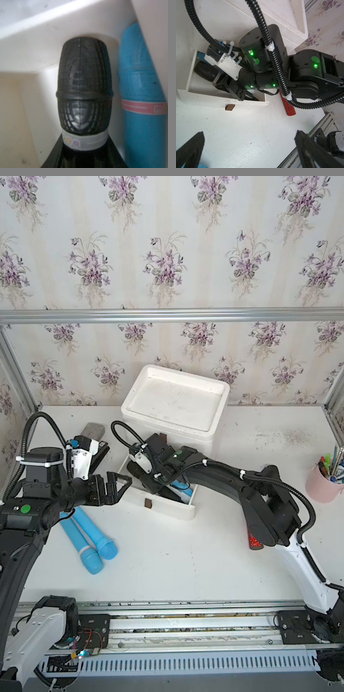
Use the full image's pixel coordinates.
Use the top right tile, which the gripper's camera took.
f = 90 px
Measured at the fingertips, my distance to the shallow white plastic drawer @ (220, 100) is 176 mm.
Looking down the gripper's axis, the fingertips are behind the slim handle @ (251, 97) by 195 mm.
